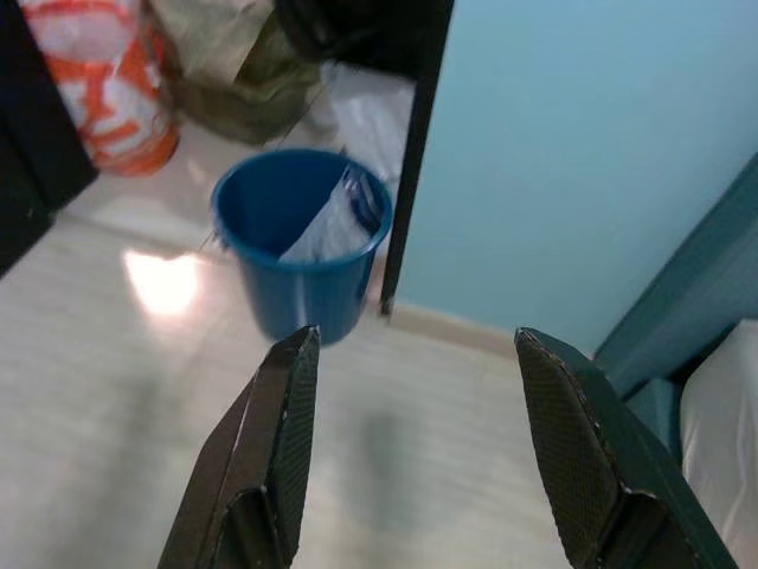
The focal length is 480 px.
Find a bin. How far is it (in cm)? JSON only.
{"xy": [269, 196], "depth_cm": 92.0}
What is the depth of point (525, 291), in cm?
83.7
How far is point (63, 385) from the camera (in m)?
0.858
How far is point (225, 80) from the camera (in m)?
1.032
